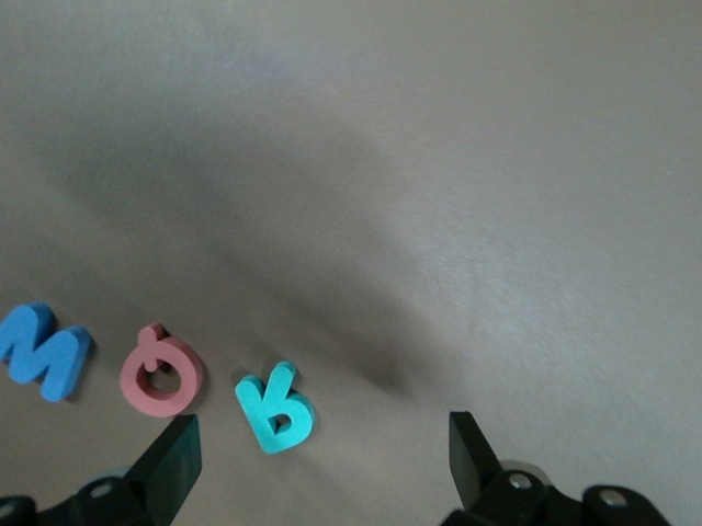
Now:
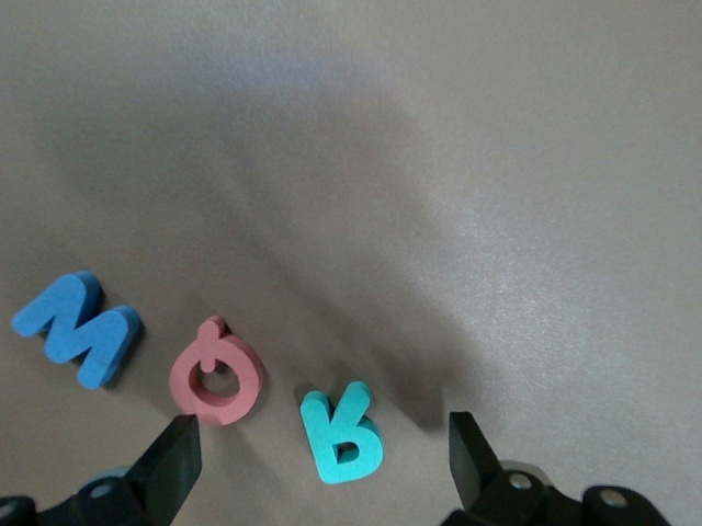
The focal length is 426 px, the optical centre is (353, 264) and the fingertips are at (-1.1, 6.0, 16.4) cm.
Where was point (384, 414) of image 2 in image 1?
[310, 385]
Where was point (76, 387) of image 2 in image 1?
[41, 402]
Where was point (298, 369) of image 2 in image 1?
[232, 358]
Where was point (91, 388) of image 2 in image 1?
[54, 401]
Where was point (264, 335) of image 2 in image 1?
[200, 333]
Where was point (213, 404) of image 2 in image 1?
[162, 399]
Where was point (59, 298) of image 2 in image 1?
[16, 327]
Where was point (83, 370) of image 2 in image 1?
[45, 387]
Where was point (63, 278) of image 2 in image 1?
[17, 310]
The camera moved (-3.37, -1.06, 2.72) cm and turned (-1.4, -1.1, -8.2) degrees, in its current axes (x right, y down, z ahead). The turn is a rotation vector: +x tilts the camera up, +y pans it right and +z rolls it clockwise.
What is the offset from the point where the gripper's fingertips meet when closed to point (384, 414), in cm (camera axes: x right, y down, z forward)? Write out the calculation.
Match in image 1: (310, 385)
Lens distortion: small
Without the rotation = (310, 385) rotated by (1.4, 1.1, 8.2) degrees = (303, 367)
Parallax in x = 303 − 384 = -81 px
Pixels from centre = 303 − 353 = -50 px
Depth = (focal length × move right − pixels from centre × move ahead) / parallax = (426 × (-3.37) − (-50) × 2.72) / (-81) = (-1435.62 − (-136)) / (-81) = -1299.62 / (-81) = 16.0 cm
Right of the camera = (x − centre x) × depth / focal length = (384 − 353) × 16.0 / 426 = 1.2 cm
Down from the camera = (y − centre y) × depth / focal length = (414 − 264) × 16.0 / 426 = 5.6 cm
Offset = (right, down, depth) − fingertips = (1.2, 5.6, 16.0) − (-1.1, 6.0, 16.4) = (2.3, -0.4, -0.4) cm
Would the fingertips close on that exact spot? maybe
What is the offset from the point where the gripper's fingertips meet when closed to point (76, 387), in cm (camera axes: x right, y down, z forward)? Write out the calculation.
Match in image 1: (41, 402)
Lens distortion: small
Without the rotation = (41, 402) rotated by (1.4, 1.1, 8.2) degrees = (40, 345)
Parallax in y = 345 − 387 = -42 px
Pixels from centre = 345 − 264 = 81 px
Depth = (focal length × move down − pixels from centre × move ahead) / parallax = (426 × (-1.06) − 81 × 2.72) / (-42) = (-451.56 − 220.32) / (-42) = -671.88 / (-42) = 16.0 cm
Right of the camera = (x − centre x) × depth / focal length = (76 − 353) × 16.0 / 426 = -10.4 cm
Down from the camera = (y − centre y) × depth / focal length = (387 − 264) × 16.0 / 426 = 4.6 cm
Offset = (right, down, depth) − fingertips = (-10.4, 4.6, 16.0) − (-1.1, 6.0, 16.4) = (-9.3, -1.4, -0.4) cm
Would the fingertips close on that exact spot? no
